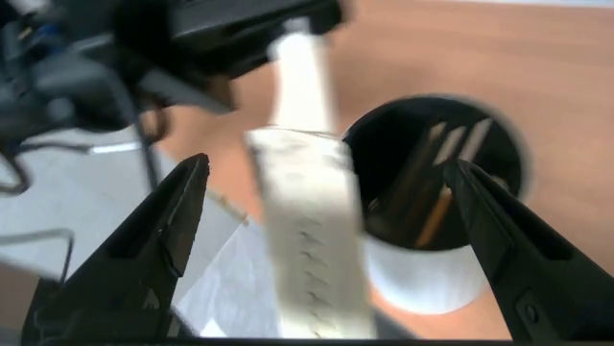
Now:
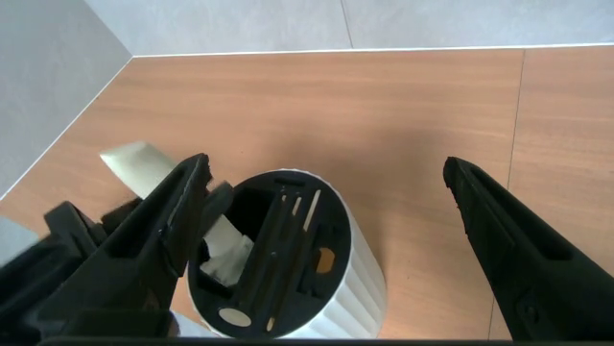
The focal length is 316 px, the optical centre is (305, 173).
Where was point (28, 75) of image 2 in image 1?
out of view
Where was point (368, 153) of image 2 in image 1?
[493, 110]
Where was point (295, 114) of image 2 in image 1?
[410, 60]
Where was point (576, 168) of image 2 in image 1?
out of view
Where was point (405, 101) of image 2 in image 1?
[548, 59]
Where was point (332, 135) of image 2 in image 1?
[451, 86]
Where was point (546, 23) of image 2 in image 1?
out of view
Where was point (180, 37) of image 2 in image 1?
out of view
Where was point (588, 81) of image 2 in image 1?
out of view
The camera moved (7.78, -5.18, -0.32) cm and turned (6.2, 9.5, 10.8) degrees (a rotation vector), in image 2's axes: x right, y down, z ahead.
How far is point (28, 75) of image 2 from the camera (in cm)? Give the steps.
In image 1: out of view, so can't triangulate
Depth by eye ≈ 79.9 cm
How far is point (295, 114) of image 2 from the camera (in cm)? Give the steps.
In image 1: (410, 60)
Lens distortion: small
With the camera's turn undone = (410, 60) rotated by (-6.2, -9.5, -10.8) degrees = (334, 89)
Disparity in x = 334 − 295 = 39 px
Pixels from centre = 334 − 305 = 29 px
Depth = (focal length × move right − pixels from centre × move ahead) ÷ disparity = (316 × 7.78 − 29 × (-0.32)) ÷ 39 = (2458.48 − (-9.28)) ÷ 39 = 2467.76 ÷ 39 = 63.3 cm
